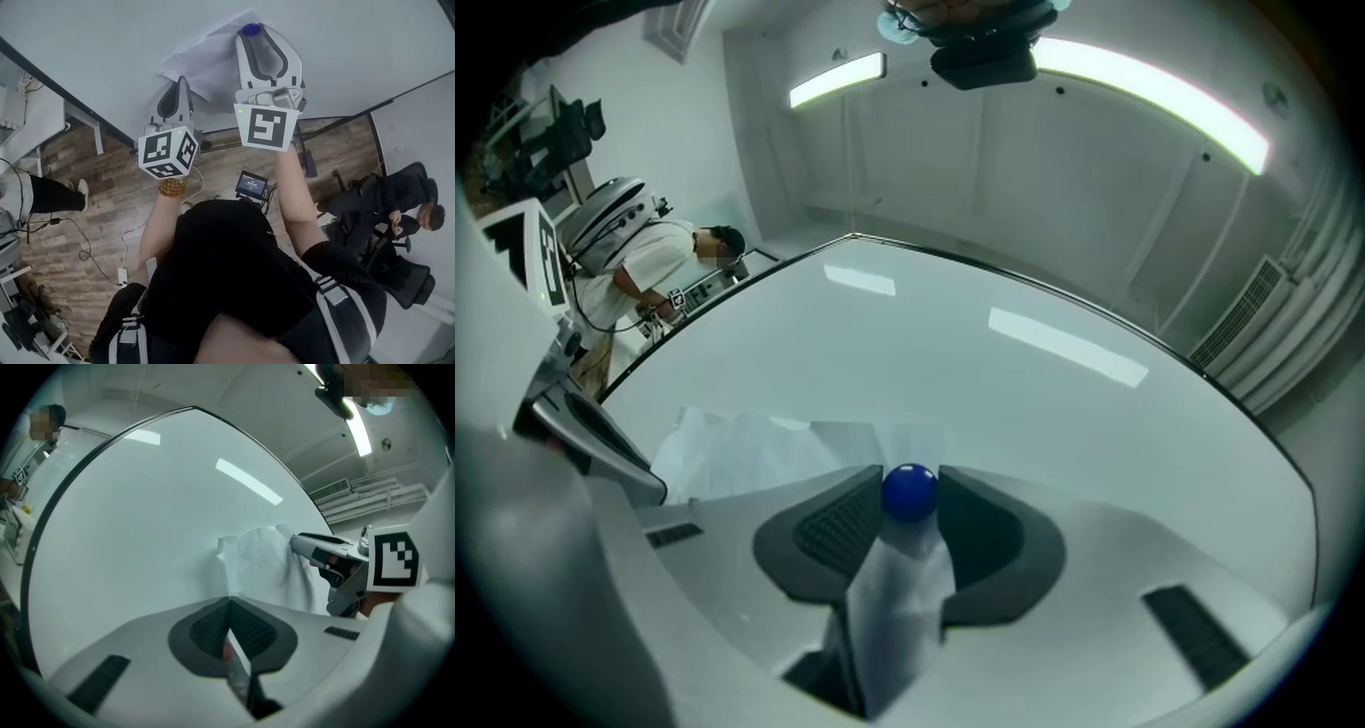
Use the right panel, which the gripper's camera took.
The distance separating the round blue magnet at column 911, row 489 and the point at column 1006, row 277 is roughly 251 mm.
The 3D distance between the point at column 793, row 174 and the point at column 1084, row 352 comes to 2895 mm.
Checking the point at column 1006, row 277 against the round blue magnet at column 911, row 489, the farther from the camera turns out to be the point at column 1006, row 277.
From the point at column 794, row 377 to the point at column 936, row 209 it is 2229 mm.
